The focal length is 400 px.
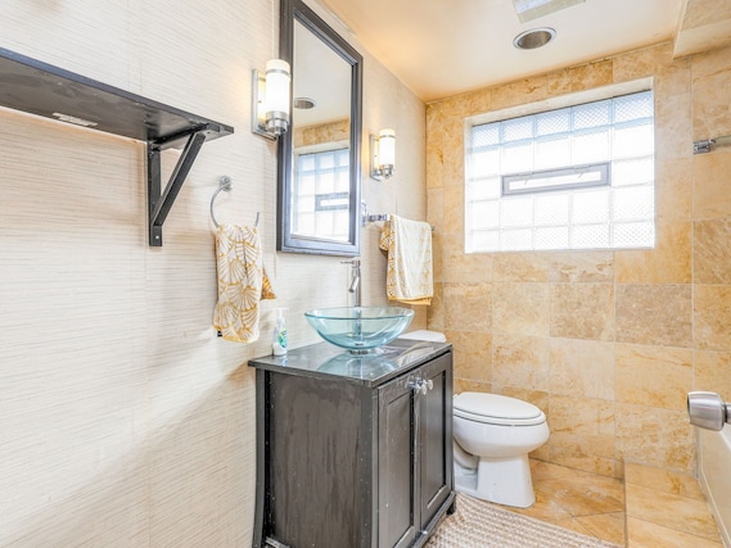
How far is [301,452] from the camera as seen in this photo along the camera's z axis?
136 centimetres

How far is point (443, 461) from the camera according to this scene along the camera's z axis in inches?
70.3

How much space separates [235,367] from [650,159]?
2385 millimetres

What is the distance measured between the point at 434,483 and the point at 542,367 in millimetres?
1108

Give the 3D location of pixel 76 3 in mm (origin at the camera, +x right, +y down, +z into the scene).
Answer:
(-694, -650, 937)

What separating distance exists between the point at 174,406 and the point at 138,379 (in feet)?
0.48

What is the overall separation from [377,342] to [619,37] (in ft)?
6.55

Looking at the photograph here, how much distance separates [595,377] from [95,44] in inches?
103

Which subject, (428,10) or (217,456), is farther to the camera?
(428,10)

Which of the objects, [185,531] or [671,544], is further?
[671,544]

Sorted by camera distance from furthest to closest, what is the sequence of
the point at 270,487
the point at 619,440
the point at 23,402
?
the point at 619,440
the point at 270,487
the point at 23,402

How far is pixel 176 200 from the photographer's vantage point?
118 centimetres

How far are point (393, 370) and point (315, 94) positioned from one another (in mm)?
1197

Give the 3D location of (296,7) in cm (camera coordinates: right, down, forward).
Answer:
(-28, -106, 159)

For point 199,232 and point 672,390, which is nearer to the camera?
point 199,232

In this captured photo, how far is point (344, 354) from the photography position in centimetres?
155

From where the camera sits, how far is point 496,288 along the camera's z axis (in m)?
2.57

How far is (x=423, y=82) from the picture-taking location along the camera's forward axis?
2.51 m

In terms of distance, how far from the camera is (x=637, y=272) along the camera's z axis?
2.21 metres

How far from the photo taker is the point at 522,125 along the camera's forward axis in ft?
8.66

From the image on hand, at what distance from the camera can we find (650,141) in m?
2.27

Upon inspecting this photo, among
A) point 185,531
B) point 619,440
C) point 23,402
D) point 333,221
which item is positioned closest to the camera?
point 23,402

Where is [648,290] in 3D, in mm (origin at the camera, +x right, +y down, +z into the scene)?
(1486, 89, 2184)
